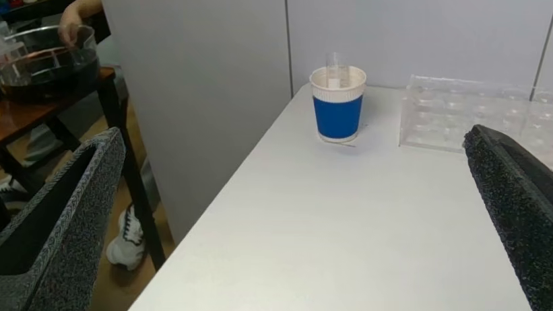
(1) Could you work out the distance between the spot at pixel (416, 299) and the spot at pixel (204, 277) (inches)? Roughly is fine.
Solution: That's roughly 8 inches.
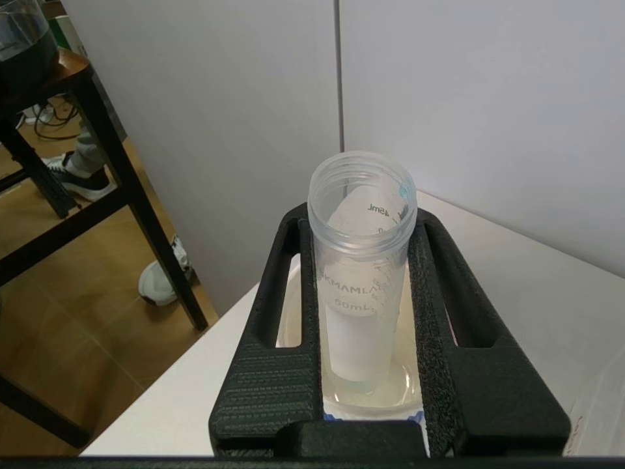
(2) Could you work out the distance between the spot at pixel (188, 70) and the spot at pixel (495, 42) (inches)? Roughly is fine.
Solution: That's roughly 13 inches.
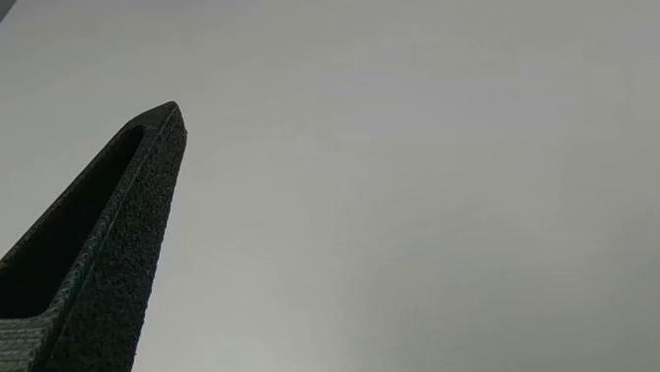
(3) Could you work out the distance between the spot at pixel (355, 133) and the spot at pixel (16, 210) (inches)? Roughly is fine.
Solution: That's roughly 7 inches.
